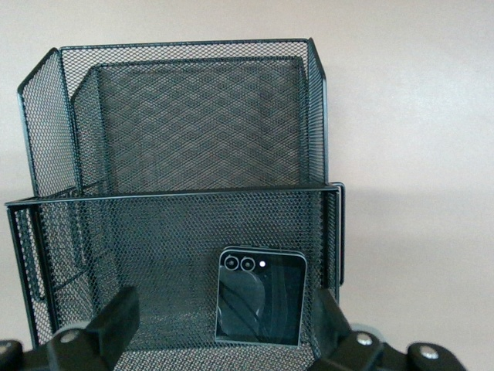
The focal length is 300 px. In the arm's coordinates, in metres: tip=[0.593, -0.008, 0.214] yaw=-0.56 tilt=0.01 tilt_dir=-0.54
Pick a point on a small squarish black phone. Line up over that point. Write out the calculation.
Small squarish black phone: pixel (261, 280)
Spot straight below the gripper: (233, 249)
Error right in the image ≈ 0.022 m
Error up in the image ≈ -0.025 m
Image right, in the arm's axes = (cos(yaw), sin(yaw)) = (cos(-0.56), sin(-0.56)) = (0.847, -0.531)
Image up, in the arm's axes = (-sin(yaw), cos(yaw)) = (0.531, 0.847)
Move = error right * image right + error up * image up = 0.022 * (0.847, -0.531) + (-0.025) * (0.531, 0.847) = (0.005, -0.033) m
Goal = tip + move = (0.593, -0.008) + (0.005, -0.033) = (0.598, -0.041) m
Distance to move = sqrt(0.005^2 + (-0.033)^2) = 0.033 m
Lined up to begin with (within 0.02 m)? 0.033 >= 0.02, so no
